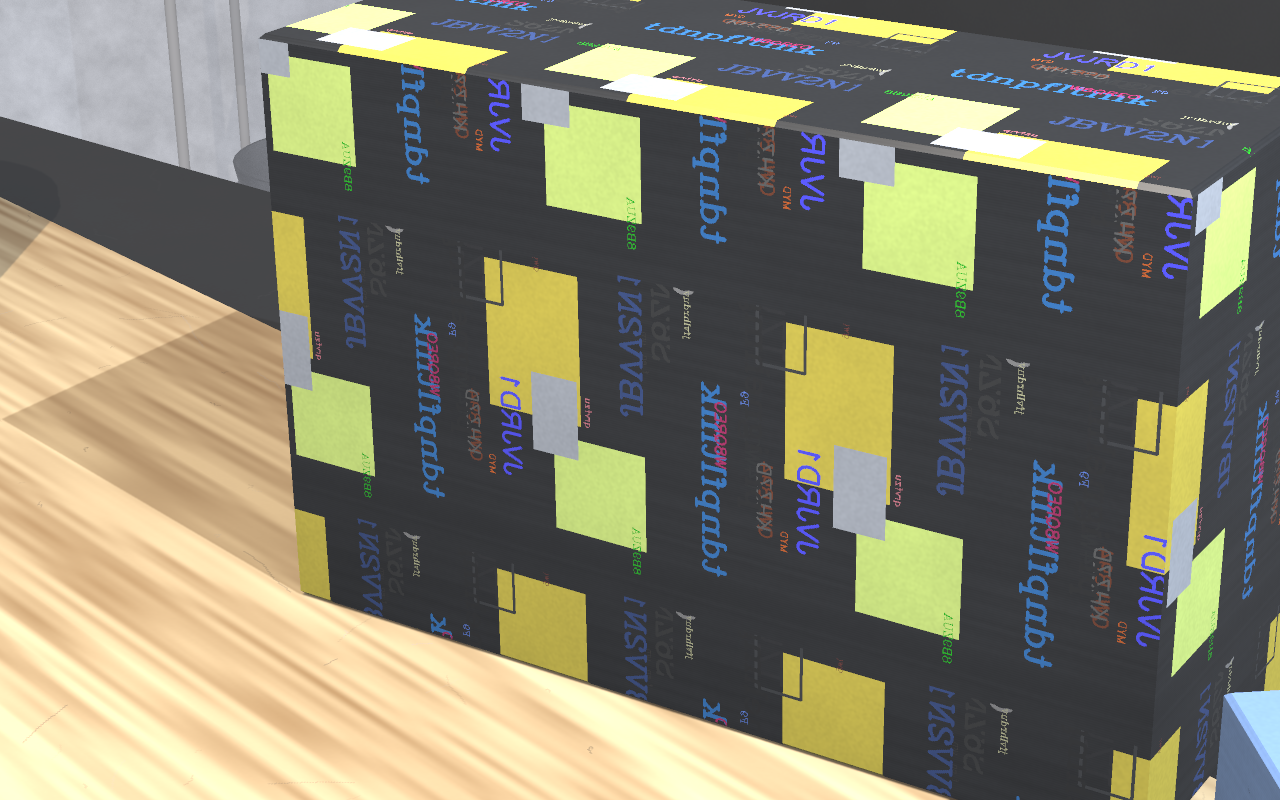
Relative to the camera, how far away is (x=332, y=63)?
0.41 metres

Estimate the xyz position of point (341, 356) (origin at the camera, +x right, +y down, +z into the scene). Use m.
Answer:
(-0.051, -0.007, 0.428)

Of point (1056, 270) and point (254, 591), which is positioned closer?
point (1056, 270)

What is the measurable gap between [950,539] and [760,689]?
0.05m

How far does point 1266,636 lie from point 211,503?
20.6cm

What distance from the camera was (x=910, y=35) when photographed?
406 millimetres

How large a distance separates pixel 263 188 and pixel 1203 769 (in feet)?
6.75

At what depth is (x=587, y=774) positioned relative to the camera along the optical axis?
396 mm

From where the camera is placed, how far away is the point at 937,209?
1.156 ft

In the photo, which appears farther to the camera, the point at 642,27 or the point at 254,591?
the point at 254,591

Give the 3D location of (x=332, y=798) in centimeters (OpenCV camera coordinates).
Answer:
(-4.8, 6.2, 39.0)

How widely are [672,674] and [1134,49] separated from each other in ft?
1.41

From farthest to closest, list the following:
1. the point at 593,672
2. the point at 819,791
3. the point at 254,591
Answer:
1. the point at 254,591
2. the point at 593,672
3. the point at 819,791

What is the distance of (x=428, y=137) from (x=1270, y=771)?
16.8 centimetres

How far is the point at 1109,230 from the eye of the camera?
339mm

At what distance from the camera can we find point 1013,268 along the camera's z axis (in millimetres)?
349

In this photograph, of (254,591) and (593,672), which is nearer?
(593,672)

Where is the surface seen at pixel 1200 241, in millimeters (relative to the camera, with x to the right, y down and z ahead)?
(75, -21, 336)

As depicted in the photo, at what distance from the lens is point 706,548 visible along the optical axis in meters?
0.40

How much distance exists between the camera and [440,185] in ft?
1.32

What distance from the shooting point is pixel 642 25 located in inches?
16.30

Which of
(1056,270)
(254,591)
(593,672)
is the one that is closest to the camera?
(1056,270)

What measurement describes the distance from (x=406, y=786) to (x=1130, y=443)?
127mm
